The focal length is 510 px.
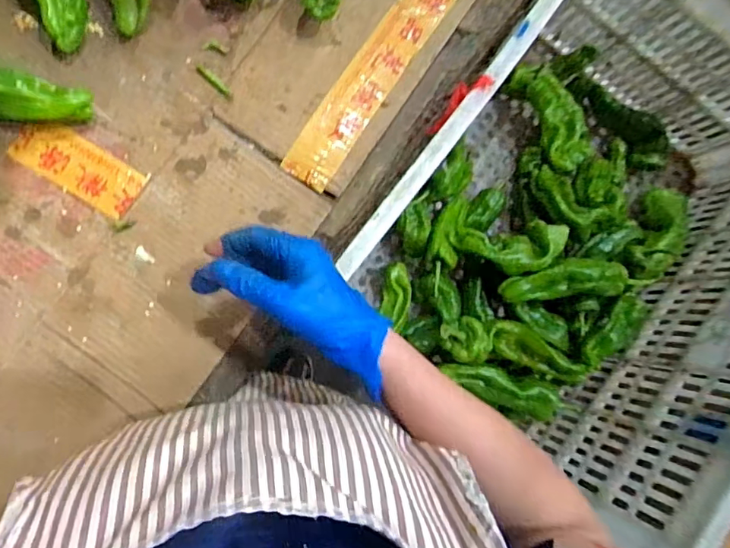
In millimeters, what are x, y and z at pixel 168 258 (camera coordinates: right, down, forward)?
(-184, -15, 459)

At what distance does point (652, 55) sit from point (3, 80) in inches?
32.66

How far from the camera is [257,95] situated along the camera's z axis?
0.493 meters

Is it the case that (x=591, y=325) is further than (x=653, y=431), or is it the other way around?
(x=591, y=325)

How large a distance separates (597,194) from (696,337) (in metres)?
0.210

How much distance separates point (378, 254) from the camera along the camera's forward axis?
76.0 centimetres

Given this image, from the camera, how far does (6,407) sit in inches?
16.22

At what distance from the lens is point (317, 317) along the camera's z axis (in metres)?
0.340

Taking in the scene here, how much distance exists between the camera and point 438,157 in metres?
0.461

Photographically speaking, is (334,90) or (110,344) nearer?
(110,344)

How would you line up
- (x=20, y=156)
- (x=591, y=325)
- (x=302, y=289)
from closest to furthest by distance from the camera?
(x=302, y=289)
(x=20, y=156)
(x=591, y=325)

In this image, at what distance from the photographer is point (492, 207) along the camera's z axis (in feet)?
2.526

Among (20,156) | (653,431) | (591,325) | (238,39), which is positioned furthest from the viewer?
(591,325)

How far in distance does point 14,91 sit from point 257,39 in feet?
0.749

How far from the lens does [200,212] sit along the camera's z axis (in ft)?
1.544

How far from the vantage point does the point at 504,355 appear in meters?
0.697

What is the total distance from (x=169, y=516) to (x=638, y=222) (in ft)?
2.746

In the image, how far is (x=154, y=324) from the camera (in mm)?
450

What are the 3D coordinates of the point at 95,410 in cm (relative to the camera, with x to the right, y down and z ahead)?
(-24.0, 12.1, 43.0)

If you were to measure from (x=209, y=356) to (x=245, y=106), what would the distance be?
24.3 centimetres

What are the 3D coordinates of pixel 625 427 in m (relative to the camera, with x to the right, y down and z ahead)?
(0.312, 0.187, 0.678)

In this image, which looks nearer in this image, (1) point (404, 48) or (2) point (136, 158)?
(2) point (136, 158)

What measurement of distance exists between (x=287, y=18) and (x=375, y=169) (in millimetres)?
177
